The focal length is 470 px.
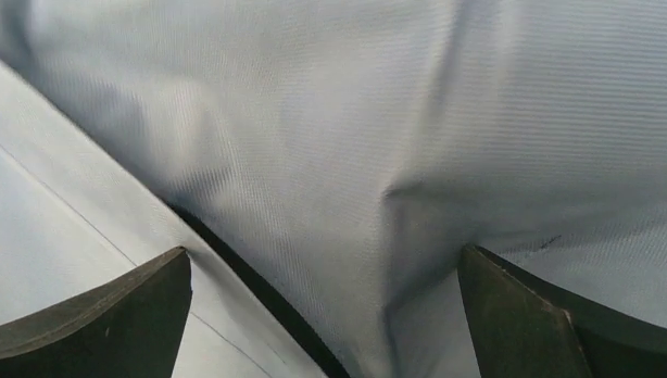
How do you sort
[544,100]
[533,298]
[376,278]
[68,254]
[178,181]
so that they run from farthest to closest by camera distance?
[68,254], [178,181], [376,278], [544,100], [533,298]

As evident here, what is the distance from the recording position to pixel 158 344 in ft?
0.39

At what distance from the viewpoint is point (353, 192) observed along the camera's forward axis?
0.14 metres

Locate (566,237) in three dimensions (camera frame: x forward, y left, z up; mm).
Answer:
(139, -69, -14)

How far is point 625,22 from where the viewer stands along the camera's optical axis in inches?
4.59

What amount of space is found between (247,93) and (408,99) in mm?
51

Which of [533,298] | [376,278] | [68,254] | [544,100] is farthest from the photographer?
[68,254]

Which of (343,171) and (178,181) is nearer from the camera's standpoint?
(343,171)

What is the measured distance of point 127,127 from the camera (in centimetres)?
16.7

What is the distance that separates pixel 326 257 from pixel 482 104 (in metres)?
0.07

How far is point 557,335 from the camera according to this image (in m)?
0.09

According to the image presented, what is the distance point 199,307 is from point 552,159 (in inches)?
4.96

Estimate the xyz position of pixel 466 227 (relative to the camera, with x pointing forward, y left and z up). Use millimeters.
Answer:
(140, -40, -12)

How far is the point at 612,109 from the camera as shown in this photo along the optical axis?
119 millimetres

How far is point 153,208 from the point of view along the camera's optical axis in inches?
6.24

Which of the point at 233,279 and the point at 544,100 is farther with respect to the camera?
the point at 233,279

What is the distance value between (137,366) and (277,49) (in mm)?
93

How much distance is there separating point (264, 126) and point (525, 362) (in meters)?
0.10

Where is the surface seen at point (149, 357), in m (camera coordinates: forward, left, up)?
(0.111, 0.044, -0.040)

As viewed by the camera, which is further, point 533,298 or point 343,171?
point 343,171

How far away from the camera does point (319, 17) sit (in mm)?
135

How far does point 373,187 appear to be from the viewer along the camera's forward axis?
0.448ft

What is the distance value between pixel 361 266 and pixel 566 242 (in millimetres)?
62
